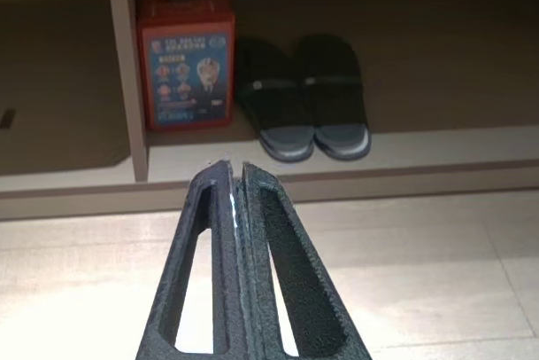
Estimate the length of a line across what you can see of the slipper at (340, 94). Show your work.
Physical size ≈ 9.7 cm
Endpoints: (306, 104), (362, 89)
Size in the image = √((362 − 306)² + (104 − 89)²) = 58 px
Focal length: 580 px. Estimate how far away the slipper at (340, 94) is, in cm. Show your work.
Depth = focal length × physical size / size in the image = 580 × 9.7 / 58 = 97.0 cm
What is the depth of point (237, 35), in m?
1.043
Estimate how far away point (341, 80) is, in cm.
93.4
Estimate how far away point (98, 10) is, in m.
1.108
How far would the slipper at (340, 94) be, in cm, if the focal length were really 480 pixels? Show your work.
Depth = focal length × physical size / size in the image = 480 × 9.7 / 58 = 80.3 cm
